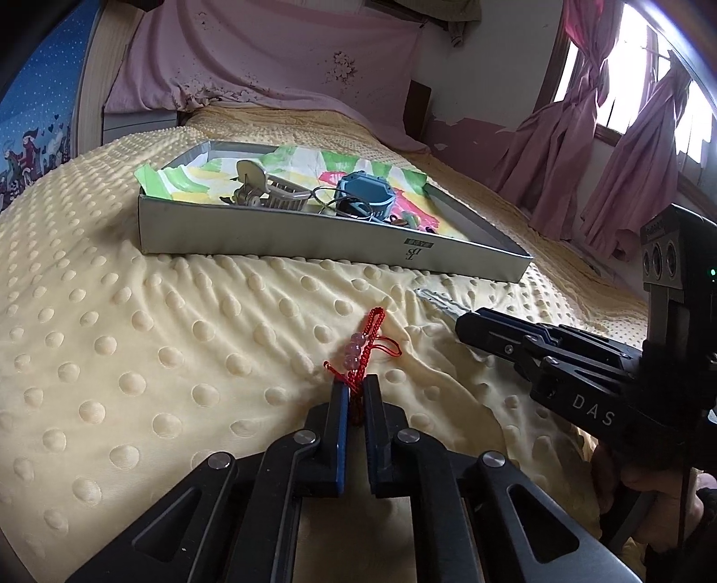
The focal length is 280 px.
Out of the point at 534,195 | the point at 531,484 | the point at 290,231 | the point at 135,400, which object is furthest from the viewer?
the point at 534,195

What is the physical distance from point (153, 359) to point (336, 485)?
0.283 feet

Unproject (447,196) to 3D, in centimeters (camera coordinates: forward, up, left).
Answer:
(37.7, 17.6, -14.1)

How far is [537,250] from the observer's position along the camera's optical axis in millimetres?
670

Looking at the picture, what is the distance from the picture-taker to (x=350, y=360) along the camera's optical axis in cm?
12.6

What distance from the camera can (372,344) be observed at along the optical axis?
139mm

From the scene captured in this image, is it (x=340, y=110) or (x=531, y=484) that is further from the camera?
(x=340, y=110)

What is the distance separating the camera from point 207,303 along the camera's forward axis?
4.78 inches

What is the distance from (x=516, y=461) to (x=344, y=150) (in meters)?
0.76

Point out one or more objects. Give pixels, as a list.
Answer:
- red cord bracelet [365,341]

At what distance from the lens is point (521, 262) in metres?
0.24

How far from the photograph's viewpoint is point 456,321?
15.9 cm

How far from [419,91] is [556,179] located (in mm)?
1213

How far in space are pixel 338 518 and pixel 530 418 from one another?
111mm

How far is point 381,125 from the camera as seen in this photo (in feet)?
4.45

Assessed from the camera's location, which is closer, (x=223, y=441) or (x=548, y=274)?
(x=223, y=441)

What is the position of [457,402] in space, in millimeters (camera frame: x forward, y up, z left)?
(125, -44, -51)

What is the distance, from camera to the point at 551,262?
629mm
